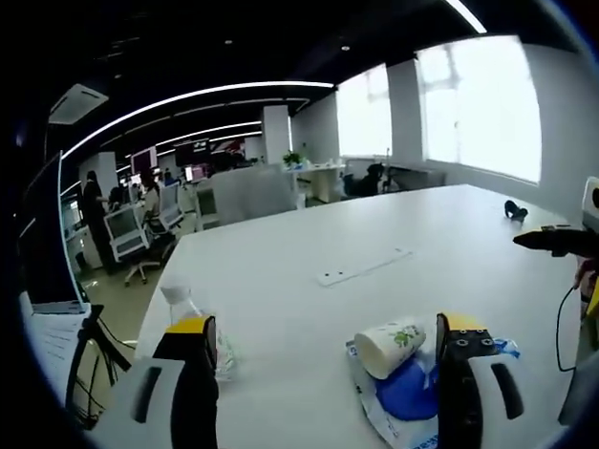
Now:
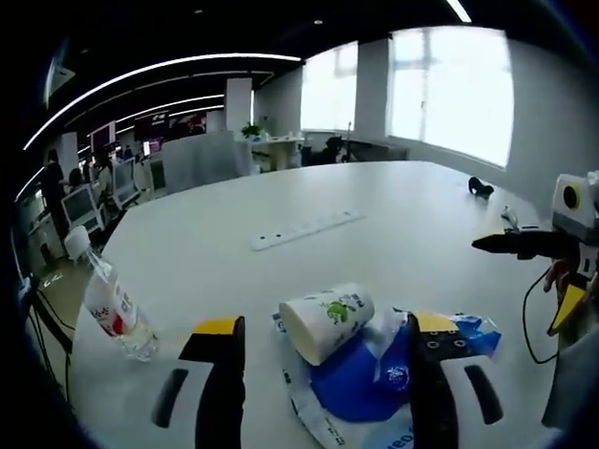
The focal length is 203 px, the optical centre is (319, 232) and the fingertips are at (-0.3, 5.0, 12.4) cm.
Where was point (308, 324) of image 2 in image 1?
[382, 348]
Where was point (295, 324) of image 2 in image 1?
[370, 348]
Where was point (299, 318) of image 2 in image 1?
[374, 344]
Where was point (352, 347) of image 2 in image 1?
[407, 365]
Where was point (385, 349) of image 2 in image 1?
[432, 365]
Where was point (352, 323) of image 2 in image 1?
[410, 347]
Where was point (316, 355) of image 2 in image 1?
[384, 371]
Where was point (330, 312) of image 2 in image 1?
[396, 339]
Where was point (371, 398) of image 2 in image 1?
[420, 402]
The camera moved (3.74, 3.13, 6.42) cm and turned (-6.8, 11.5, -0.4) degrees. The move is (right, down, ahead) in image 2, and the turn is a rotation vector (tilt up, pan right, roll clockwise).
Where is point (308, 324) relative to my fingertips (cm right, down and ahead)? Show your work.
Same point in image 1: (382, 348)
Lens distortion: too large to triangulate
Depth by eye ~ 15.7 cm
Right of the camera ~ -0.9 cm
Down from the camera ~ 7.6 cm
Offset = (right, down, depth) - fingertips = (-0.9, 7.6, 15.7) - (-0.3, 5.0, 12.4) = (-0.6, 2.6, 3.3) cm
If I closed now, would that point be between the fingertips? no
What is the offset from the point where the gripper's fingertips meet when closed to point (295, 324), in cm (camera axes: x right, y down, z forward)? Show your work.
Same point in image 1: (370, 348)
Lens distortion: too large to triangulate
Depth by eye ~ 17.0 cm
Right of the camera ~ -2.2 cm
Down from the camera ~ 8.3 cm
Offset = (right, down, depth) - fingertips = (-2.2, 8.3, 17.0) - (-0.3, 5.0, 12.4) = (-1.9, 3.3, 4.6) cm
If I closed now, would that point be between the fingertips? no
